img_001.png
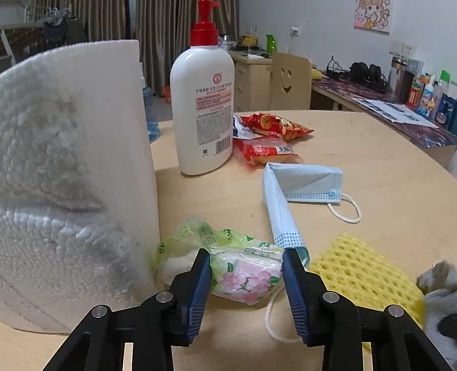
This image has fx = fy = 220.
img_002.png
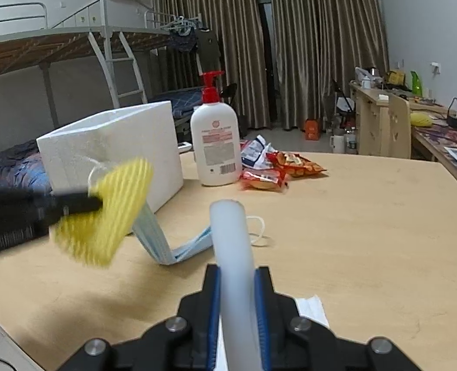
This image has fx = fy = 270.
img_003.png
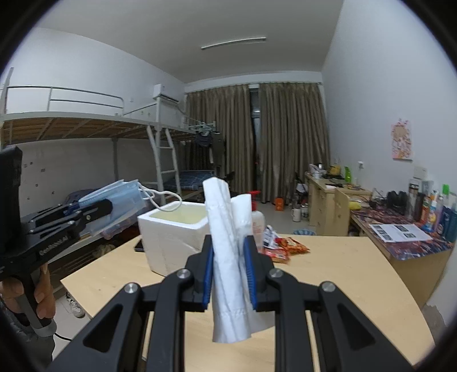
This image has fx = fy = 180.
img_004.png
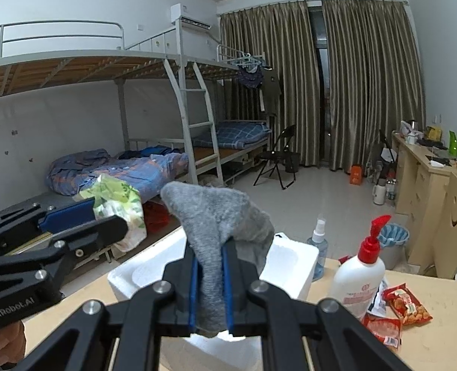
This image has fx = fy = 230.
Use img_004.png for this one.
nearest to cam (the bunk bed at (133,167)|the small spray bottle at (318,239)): The small spray bottle.
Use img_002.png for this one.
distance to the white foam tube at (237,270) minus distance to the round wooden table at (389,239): -0.161 m.
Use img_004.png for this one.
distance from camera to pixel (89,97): 1.934 m.
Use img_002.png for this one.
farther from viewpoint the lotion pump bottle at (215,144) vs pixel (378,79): Pixel (378,79).
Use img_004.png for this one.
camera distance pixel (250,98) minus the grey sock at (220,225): 3.537 m.
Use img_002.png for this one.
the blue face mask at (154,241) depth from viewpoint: 0.265 m.
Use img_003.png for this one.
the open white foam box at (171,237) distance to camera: 0.350 m.
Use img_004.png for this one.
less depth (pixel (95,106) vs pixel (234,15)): Pixel (95,106).
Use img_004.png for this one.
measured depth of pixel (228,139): 3.099 m.
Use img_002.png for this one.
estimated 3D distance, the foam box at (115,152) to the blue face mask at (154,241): 0.133 m.
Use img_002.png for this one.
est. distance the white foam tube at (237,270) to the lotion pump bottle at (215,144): 0.338 m.
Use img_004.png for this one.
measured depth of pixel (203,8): 3.070 m.
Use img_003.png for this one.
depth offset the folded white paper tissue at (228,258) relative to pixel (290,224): -2.495 m.
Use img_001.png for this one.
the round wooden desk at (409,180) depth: 0.268 m.
